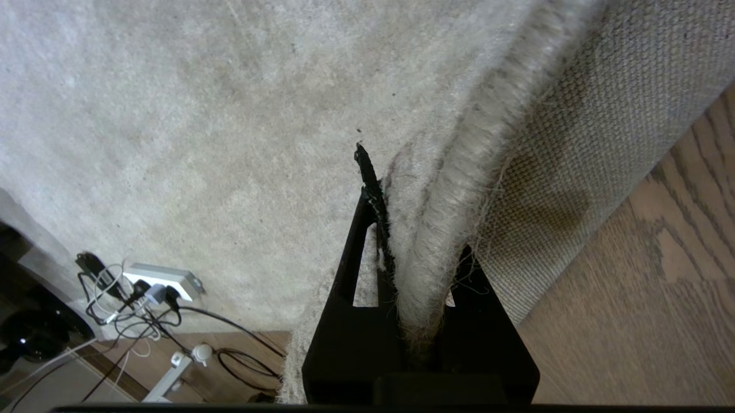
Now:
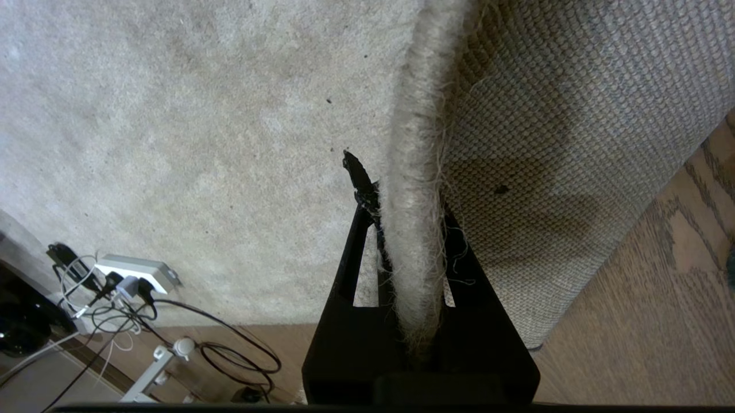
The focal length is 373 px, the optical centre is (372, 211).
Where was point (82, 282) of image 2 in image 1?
[107, 290]
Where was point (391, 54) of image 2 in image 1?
[416, 93]
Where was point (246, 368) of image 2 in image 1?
[261, 374]
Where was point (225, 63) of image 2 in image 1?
[266, 96]
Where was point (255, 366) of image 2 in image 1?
[271, 371]
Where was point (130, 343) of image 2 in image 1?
[147, 350]
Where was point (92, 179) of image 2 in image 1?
[128, 194]
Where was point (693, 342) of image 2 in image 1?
[684, 346]
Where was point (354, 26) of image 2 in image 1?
[384, 70]
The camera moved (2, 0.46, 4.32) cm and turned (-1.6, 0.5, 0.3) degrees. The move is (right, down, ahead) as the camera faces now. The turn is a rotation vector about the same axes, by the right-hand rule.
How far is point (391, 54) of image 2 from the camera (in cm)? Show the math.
Match in image 1: (416, 93)
Lens distortion: small
With the camera's turn undone = (416, 93) rotated by (1.6, -0.5, -0.3) degrees = (412, 81)
Disparity in y = 81 − 54 = 27 px
Pixels from centre = 81 − 211 = -130 px
Depth = (focal length × move down − pixels from centre × move ahead) / disparity = (373 × 0.46 − (-130) × 4.32) / 27 = (171.58 − (-561.6)) / 27 = 733.18 / 27 = 27.2 cm
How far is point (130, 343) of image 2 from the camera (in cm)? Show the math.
Match in image 1: (147, 350)
Lens distortion: small
With the camera's turn undone = (147, 350) rotated by (1.6, -0.5, -0.3) degrees = (146, 340)
Disparity in x = 146 − 130 = 16 px
Pixels from centre = 146 − 372 = -226 px
Depth = (focal length × move right − pixels from centre × move ahead) / disparity = (373 × 2 − (-226) × 4.32) / 16 = (746 − (-976.32)) / 16 = 1722.32 / 16 = 107.6 cm
